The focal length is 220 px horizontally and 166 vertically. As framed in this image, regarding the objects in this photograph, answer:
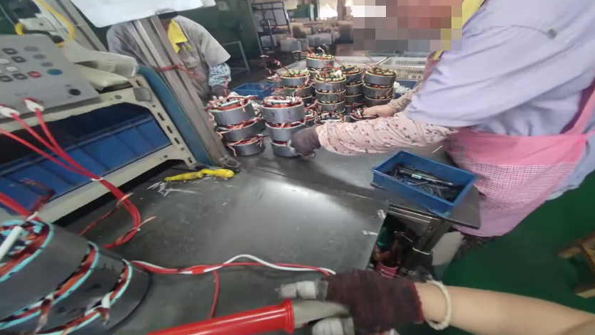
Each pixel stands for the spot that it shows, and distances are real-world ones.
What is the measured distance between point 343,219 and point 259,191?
0.769 ft

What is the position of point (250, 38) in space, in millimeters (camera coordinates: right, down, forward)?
(-848, -3099, 3842)

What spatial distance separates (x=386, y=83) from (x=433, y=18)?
0.391m

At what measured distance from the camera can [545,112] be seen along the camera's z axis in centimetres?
33.7

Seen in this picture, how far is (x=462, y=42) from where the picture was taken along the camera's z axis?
0.899ft

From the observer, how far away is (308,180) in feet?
2.002

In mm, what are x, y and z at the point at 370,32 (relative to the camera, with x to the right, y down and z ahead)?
(200, -488, 542)

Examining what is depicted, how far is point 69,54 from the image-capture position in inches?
16.57

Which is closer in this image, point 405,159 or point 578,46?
point 578,46

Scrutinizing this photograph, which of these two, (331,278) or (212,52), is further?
(212,52)

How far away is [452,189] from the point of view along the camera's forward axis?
0.501 metres

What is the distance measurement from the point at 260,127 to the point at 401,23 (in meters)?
0.505

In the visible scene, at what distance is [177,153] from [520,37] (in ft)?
2.586

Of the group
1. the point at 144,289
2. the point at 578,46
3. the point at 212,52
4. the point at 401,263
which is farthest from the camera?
the point at 212,52

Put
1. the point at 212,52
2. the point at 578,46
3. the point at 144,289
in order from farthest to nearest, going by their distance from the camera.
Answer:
1. the point at 212,52
2. the point at 144,289
3. the point at 578,46

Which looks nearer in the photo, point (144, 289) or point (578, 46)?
point (578, 46)

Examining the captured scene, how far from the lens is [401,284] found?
309mm

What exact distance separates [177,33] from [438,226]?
136.4 centimetres

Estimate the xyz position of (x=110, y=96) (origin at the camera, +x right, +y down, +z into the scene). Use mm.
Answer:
(-377, -195, 477)

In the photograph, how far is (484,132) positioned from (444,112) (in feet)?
0.625

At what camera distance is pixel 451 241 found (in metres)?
0.644

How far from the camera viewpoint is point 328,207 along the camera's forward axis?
1.716ft

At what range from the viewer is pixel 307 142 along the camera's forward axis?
0.550 m
